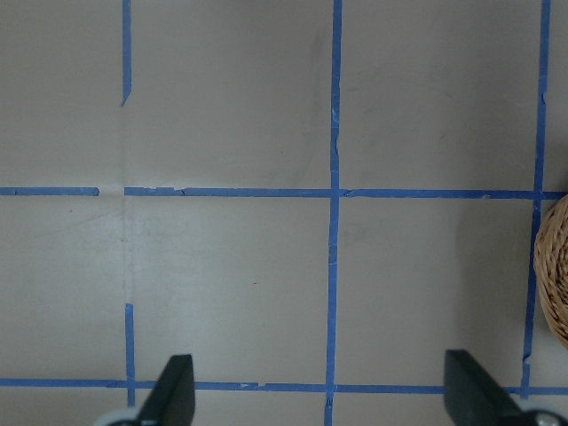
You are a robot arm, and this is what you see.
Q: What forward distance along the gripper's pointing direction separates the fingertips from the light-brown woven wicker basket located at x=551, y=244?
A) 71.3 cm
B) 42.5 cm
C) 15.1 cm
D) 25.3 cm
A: D) 25.3 cm
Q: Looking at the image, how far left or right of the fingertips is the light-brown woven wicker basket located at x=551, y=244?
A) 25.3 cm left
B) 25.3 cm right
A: B) 25.3 cm right
